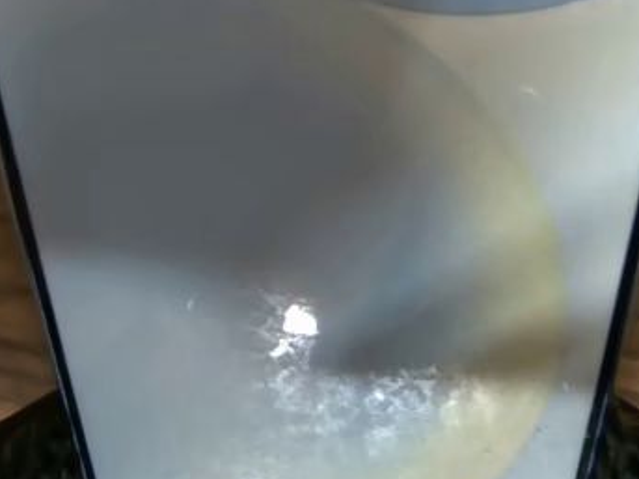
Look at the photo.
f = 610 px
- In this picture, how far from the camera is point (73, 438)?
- 9.4 centimeters
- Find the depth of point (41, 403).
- 8.7 centimeters
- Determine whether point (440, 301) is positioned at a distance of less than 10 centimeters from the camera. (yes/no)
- yes
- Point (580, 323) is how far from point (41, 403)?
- 7.5 centimeters
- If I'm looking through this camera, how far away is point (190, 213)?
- 7.5 centimeters
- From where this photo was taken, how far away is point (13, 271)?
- 8.8 centimeters
